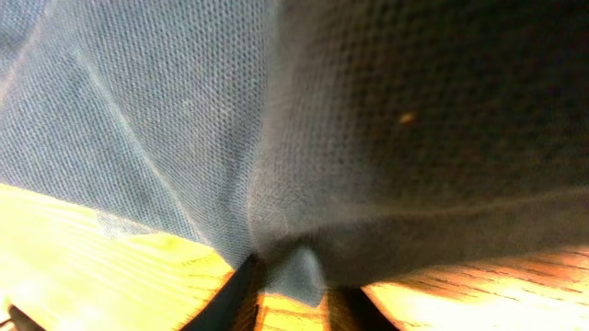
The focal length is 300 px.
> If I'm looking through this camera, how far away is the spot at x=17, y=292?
44.3 centimetres.
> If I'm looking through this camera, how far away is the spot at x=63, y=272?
28.0 centimetres.
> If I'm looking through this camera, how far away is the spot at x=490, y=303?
8.0 centimetres.
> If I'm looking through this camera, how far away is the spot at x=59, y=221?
22.7 centimetres.
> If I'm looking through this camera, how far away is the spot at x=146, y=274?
18.3 centimetres.
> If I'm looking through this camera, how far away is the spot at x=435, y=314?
8.9 centimetres.
